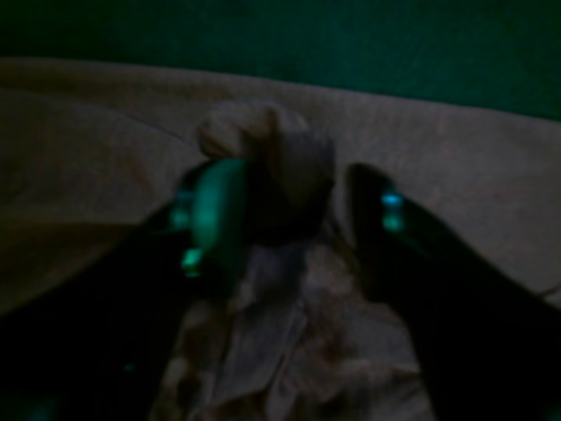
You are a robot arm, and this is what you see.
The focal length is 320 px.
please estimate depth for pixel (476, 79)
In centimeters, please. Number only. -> 11.7
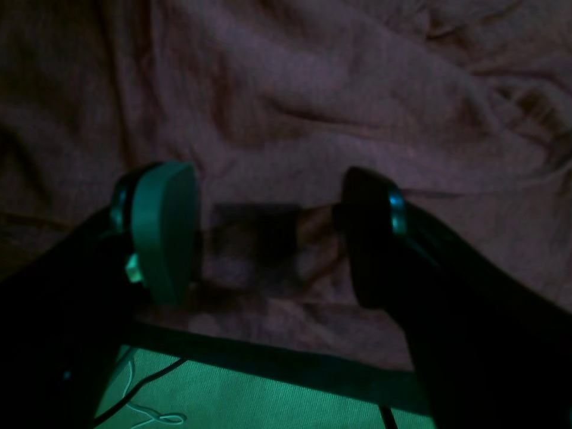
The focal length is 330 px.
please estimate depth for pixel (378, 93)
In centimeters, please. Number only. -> 12.7
